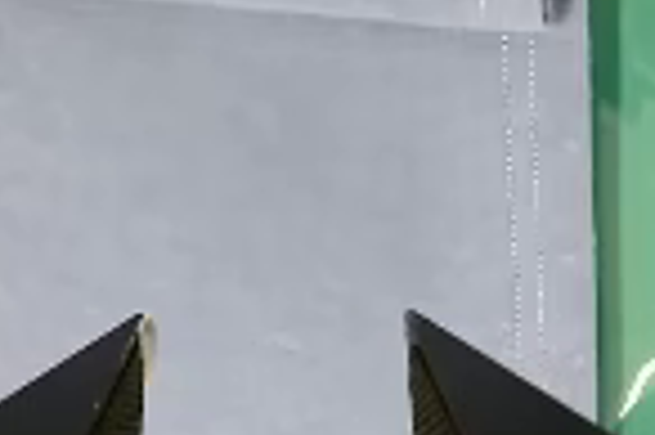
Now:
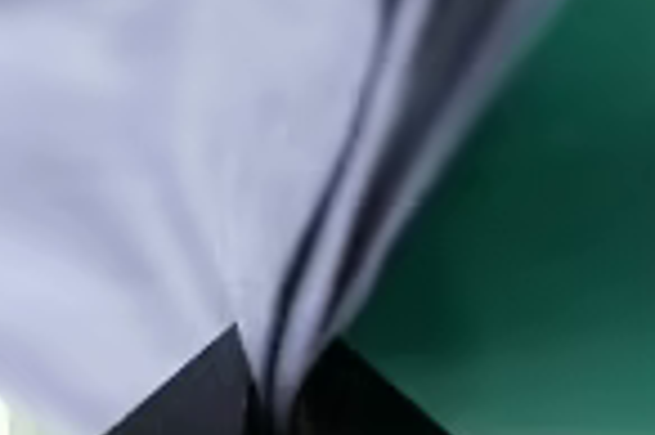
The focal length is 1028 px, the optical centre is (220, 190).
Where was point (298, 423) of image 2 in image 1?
on the gripper
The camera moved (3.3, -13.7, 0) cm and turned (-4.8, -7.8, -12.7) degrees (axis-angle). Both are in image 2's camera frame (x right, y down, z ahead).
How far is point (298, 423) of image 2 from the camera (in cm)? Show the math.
In image 1: it moves with the camera, so can't triangulate
Depth by eye: about 12.8 cm
